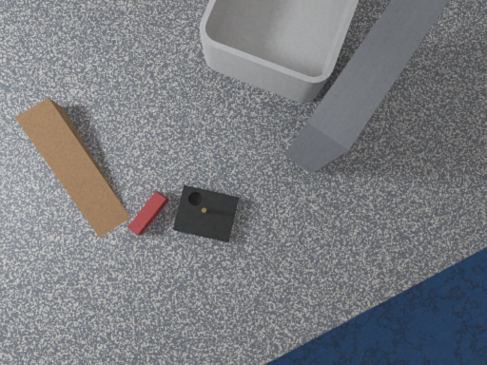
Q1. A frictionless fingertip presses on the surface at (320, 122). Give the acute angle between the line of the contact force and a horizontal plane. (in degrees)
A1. Roughly 90 deg

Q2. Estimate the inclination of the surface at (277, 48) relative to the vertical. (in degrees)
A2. Roughly 90 deg

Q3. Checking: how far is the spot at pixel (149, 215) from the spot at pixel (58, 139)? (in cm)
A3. Roughly 14.5 cm

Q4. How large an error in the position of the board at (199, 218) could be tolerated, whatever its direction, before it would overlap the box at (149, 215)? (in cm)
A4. Roughly 1.5 cm

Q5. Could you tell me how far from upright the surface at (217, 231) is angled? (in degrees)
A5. Roughly 90 deg

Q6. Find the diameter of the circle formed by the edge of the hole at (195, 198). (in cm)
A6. Roughly 1.7 cm

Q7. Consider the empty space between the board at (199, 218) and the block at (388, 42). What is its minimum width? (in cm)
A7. Roughly 8.0 cm

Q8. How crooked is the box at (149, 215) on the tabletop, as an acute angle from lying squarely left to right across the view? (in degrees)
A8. Roughly 53 deg

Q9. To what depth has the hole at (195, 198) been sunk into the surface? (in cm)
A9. Roughly 0.9 cm

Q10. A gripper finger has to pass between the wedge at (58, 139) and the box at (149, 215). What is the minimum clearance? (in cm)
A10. Roughly 0.9 cm

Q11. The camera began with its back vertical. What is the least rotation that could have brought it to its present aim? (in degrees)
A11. Roughly 83 deg

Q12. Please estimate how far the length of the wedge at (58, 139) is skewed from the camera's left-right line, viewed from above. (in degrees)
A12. Roughly 57 deg

